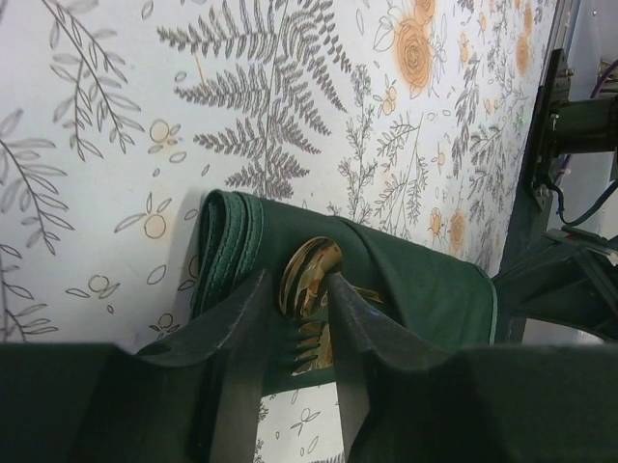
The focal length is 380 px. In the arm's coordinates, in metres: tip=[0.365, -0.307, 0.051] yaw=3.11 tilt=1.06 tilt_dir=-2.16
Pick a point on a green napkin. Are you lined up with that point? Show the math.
Green napkin: at (440, 296)
Spot straight below the gripper: (288, 278)
Offset right in the image ~ 0.125 m
Offset up in the image ~ -0.024 m
Image right, in the arm's axes = (cos(yaw), sin(yaw)) = (cos(3.11), sin(3.11)) = (-1.000, 0.032)
Image up, in the arm's axes = (-sin(yaw), cos(yaw)) = (-0.032, -1.000)
Move = offset right * image right + offset up * image up = 0.125 * (-1.000, 0.032) + (-0.024) * (-0.032, -1.000) = (-0.124, 0.028) m
Goal = tip + move = (0.365, -0.307) + (-0.124, 0.028) = (0.241, -0.279) m
Distance to move = sqrt((-0.124)**2 + 0.028**2) = 0.127 m
Lined up (within 0.02 m)? 0.127 >= 0.02, so no
